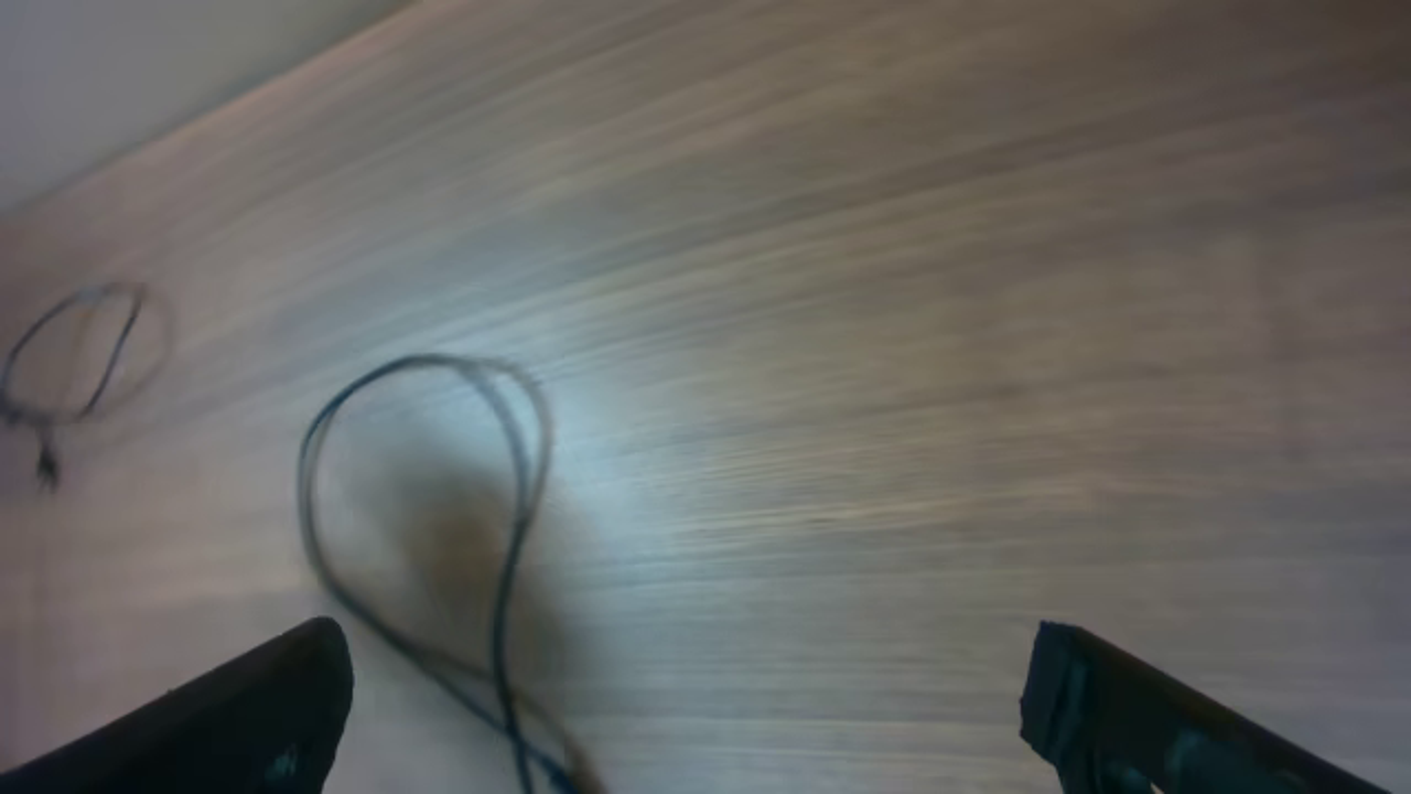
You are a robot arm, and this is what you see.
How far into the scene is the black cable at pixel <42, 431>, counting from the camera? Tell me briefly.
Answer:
60 centimetres from the camera.
